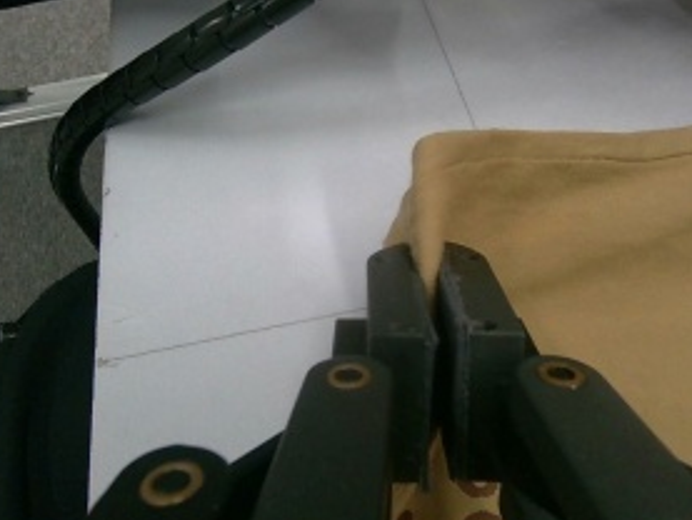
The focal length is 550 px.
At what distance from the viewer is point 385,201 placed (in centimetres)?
14.7

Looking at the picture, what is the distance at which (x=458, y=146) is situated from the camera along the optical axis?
5.14 inches

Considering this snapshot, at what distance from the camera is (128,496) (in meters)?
0.055

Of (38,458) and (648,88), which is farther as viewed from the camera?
(38,458)

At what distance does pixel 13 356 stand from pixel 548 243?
0.652 ft

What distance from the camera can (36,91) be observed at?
3.535 ft

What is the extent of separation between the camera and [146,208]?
0.152 meters

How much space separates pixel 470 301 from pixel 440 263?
0.022 meters

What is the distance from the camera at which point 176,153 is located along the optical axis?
161mm

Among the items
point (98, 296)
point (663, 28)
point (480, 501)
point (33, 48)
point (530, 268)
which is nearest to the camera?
point (480, 501)

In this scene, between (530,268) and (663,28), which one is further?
(663,28)

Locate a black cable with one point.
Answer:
[153, 61]

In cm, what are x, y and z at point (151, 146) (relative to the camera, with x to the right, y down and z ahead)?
(-5.7, -3.4, 16.3)

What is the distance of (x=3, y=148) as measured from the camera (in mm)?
1028

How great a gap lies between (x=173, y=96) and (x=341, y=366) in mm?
129

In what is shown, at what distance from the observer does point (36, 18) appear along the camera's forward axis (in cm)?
120.2

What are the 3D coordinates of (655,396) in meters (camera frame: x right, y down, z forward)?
(0.056, 0.025, 0.095)

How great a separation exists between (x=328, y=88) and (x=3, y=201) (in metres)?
1.002
